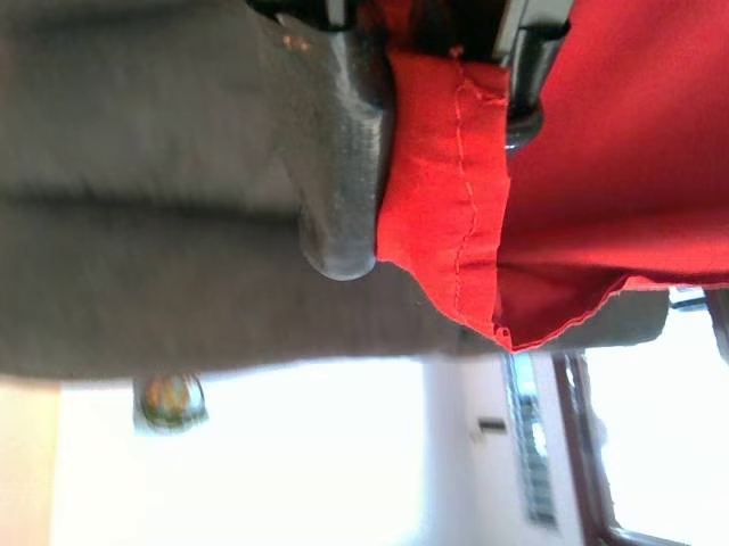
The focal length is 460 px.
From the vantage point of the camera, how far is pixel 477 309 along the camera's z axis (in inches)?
2.61

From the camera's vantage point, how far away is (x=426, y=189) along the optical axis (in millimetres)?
65

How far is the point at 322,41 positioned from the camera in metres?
0.086

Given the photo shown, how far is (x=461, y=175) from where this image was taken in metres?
0.063
